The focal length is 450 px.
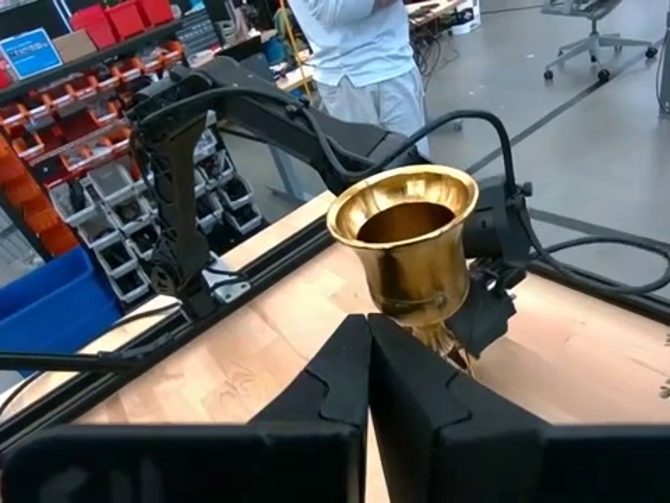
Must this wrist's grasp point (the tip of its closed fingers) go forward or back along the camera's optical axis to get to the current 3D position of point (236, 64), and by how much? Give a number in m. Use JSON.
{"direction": "forward", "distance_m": 0.327}

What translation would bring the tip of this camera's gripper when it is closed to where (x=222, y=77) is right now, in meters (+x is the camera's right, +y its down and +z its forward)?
(-0.113, -0.183, 0.312)

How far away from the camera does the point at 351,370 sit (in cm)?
7.4

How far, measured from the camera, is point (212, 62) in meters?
0.432

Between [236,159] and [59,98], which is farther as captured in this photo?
[236,159]

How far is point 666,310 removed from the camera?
0.491 metres

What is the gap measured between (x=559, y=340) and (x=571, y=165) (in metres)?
2.191

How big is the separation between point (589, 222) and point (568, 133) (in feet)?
3.061

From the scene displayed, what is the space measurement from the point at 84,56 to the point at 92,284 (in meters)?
1.007

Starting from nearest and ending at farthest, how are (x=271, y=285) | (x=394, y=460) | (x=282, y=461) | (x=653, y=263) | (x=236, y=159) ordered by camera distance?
(x=282, y=461) < (x=394, y=460) < (x=271, y=285) < (x=653, y=263) < (x=236, y=159)

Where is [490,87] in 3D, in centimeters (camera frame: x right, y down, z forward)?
(122.9, -130.0, 361.6)

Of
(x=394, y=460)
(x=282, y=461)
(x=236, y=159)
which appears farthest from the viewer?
(x=236, y=159)

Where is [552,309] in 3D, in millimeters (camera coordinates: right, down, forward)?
(265, 71, 560)

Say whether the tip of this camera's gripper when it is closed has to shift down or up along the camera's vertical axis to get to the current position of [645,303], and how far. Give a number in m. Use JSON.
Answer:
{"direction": "down", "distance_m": 0.039}

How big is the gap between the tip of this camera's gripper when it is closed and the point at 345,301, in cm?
58.3

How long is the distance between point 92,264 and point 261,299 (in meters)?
1.789

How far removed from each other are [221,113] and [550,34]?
4733 millimetres

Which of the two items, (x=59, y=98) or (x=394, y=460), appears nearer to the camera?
(x=394, y=460)

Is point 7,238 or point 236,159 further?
point 236,159

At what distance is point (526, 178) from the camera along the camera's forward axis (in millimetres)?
2426

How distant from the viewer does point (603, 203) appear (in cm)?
207.0

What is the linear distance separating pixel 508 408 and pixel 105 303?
2382mm

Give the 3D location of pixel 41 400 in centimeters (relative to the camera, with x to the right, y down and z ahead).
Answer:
(-44.8, 22.6, 66.5)

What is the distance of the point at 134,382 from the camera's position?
2.220 ft

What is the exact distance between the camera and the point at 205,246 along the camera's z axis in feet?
2.258

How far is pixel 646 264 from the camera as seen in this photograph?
169.6cm

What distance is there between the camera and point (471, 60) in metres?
4.255
